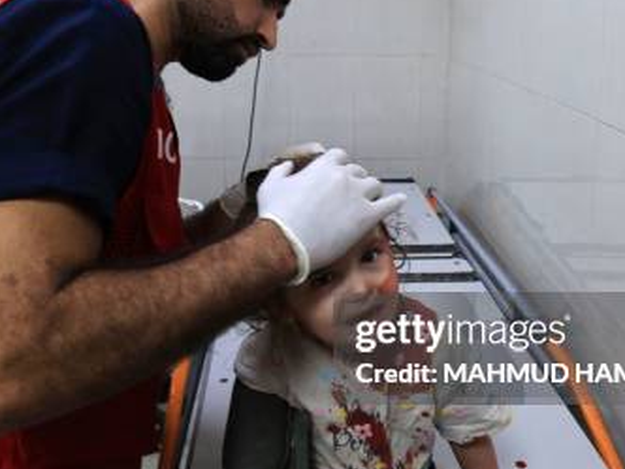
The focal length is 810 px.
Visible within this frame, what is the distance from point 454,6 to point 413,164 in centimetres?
60

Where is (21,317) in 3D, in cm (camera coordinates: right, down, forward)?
(-24, 7, 67)

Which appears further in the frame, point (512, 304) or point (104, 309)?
point (512, 304)

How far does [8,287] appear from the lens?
66 cm

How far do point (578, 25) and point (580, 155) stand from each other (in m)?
0.26

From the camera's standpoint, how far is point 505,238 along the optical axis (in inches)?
89.1

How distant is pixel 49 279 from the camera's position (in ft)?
2.21

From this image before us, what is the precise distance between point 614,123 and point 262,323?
738 millimetres

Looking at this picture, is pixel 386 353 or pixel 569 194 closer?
pixel 386 353

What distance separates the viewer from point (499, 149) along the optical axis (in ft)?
7.66

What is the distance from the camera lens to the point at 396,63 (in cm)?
306

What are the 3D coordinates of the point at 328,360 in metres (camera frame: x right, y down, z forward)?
(0.02, 0.18, 1.21)

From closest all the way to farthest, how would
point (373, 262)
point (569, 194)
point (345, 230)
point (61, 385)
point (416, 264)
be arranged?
point (61, 385)
point (345, 230)
point (373, 262)
point (569, 194)
point (416, 264)

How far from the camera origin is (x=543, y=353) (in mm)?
1655

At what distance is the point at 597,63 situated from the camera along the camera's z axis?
1587 millimetres

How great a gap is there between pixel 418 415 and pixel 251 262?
520mm

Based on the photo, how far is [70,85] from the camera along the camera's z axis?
70 centimetres

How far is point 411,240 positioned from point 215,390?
2.72 feet

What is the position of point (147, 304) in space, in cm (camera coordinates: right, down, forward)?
(-15, 6, 72)

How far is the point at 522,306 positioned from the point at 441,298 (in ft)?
1.71

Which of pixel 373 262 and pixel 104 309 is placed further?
pixel 373 262

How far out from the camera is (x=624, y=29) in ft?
4.81

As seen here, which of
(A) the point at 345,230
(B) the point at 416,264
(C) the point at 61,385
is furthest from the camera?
(B) the point at 416,264
